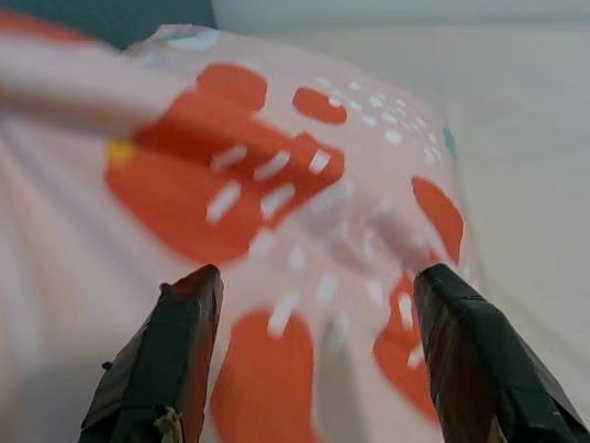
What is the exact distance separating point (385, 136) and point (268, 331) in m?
0.167

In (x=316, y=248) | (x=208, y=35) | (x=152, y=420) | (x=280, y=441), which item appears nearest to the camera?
(x=152, y=420)

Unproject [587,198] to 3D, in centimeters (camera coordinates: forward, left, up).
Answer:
(44.3, -28.6, 2.2)

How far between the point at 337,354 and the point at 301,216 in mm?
68

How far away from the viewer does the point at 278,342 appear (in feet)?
0.542

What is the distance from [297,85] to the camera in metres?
0.288

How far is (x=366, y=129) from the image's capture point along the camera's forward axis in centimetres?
28.3

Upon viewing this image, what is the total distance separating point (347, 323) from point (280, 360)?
3.6 cm

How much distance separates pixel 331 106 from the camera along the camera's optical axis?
0.928 ft

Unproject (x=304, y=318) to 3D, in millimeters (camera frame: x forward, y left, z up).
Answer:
(177, -4, -39)

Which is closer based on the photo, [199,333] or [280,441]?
[199,333]

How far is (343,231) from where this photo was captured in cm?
21.5

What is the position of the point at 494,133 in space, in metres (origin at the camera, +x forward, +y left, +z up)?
(0.518, -0.230, 0.101)

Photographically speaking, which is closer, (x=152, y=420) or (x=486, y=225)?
(x=152, y=420)

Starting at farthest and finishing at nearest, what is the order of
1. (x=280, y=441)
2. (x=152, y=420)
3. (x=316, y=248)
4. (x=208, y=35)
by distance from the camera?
1. (x=208, y=35)
2. (x=316, y=248)
3. (x=280, y=441)
4. (x=152, y=420)

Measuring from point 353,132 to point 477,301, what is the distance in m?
0.197

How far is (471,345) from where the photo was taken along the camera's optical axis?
3.02 inches

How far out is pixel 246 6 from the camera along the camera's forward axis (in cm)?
85.0

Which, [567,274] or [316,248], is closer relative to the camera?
[316,248]

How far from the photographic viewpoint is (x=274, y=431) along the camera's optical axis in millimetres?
142

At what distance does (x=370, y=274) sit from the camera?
208 mm

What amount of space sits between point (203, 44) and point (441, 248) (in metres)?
0.230
